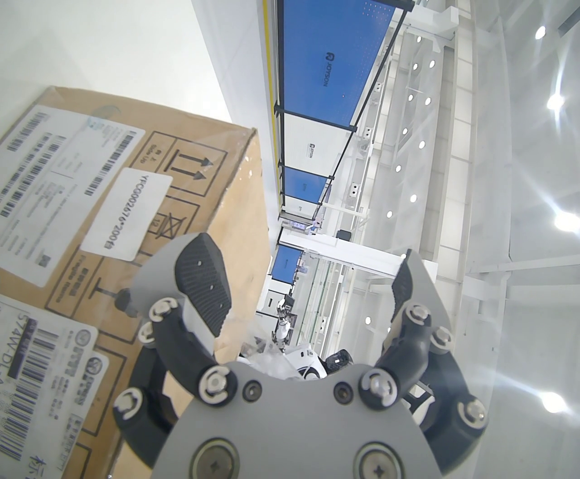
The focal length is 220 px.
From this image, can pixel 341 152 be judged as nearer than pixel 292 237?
Yes

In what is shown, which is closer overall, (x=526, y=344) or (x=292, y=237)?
(x=526, y=344)

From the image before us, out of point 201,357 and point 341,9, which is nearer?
point 201,357

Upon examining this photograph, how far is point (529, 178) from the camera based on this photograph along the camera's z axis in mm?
3307

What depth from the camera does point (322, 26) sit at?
6.031 ft

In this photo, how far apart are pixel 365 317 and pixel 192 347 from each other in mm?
6884

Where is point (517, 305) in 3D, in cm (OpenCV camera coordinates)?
(357.7, 106.3, 323.2)

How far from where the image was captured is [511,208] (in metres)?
3.58

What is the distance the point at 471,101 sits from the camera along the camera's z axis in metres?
4.67

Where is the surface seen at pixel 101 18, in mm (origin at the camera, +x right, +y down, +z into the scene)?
(-160, -181, 154)

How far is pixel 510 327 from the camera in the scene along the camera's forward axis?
324.6 cm

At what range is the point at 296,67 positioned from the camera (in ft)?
7.53

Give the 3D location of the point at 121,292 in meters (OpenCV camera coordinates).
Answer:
(-0.077, 0.023, 0.091)

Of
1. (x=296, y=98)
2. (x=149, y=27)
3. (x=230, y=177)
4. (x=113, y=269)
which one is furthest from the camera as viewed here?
(x=296, y=98)

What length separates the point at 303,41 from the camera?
79.29 inches

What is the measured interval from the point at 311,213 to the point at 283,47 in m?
3.90

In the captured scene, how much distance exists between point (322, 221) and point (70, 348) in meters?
6.42

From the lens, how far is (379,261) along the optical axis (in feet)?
18.52

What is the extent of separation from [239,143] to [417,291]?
11.9 cm

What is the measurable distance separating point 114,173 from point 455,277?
5.53 metres

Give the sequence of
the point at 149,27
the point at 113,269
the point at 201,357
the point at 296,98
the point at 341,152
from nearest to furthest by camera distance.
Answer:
1. the point at 201,357
2. the point at 113,269
3. the point at 149,27
4. the point at 296,98
5. the point at 341,152

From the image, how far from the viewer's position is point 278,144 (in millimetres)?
3640

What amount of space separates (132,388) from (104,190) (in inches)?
3.62
